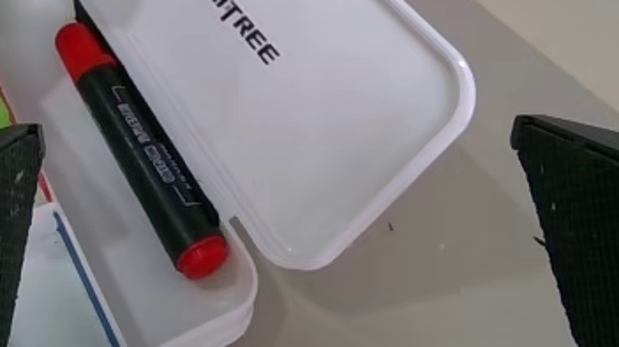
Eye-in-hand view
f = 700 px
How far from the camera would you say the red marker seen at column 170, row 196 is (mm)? About 242mm.
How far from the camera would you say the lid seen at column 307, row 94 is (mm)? About 238mm.
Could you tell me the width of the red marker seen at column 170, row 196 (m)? About 0.018m.
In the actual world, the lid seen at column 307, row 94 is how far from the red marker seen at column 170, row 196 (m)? About 0.059m.
